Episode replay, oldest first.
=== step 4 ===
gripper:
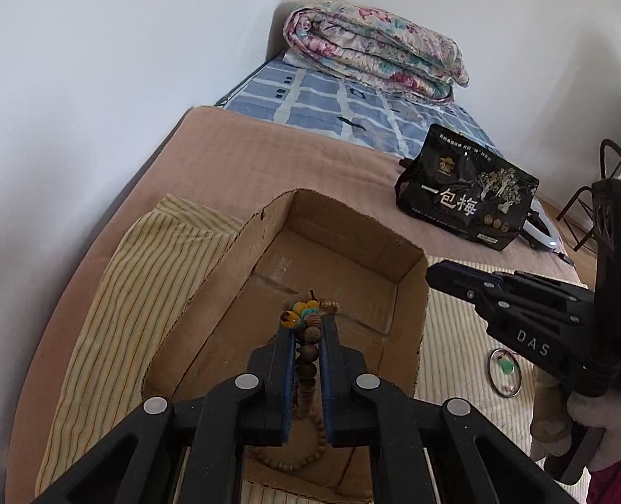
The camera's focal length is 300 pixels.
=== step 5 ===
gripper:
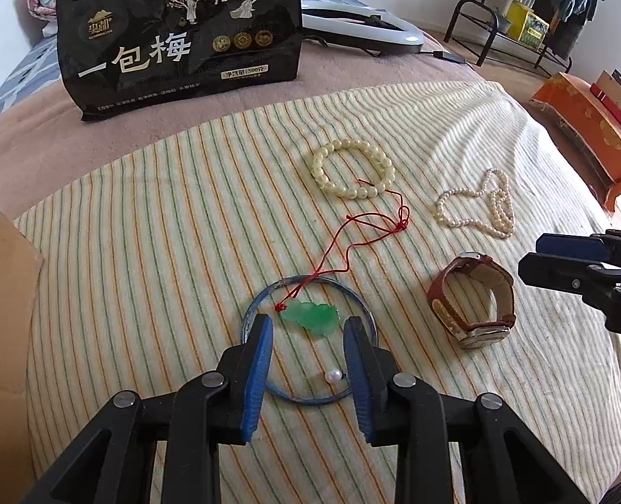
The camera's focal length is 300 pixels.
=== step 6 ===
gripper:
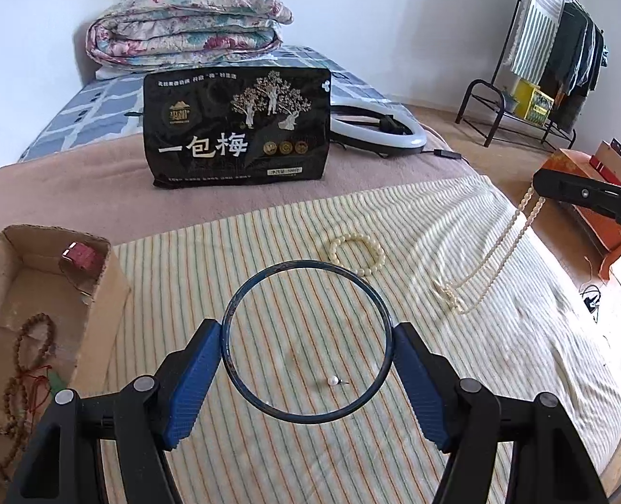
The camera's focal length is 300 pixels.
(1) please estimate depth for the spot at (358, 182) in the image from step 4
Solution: The z-distance from the camera to the spot at (358, 182) in the image from step 4 is 48.1 cm.
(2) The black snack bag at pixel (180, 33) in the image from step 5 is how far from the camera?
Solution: The camera depth at the black snack bag at pixel (180, 33) in the image from step 5 is 19.4 cm.
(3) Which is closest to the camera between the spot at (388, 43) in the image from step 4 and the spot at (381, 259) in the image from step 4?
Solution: Of the spot at (388, 43) in the image from step 4 and the spot at (381, 259) in the image from step 4, the one in front from the camera's view is the spot at (381, 259) in the image from step 4.
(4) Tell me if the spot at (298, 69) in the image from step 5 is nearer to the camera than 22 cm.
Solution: no
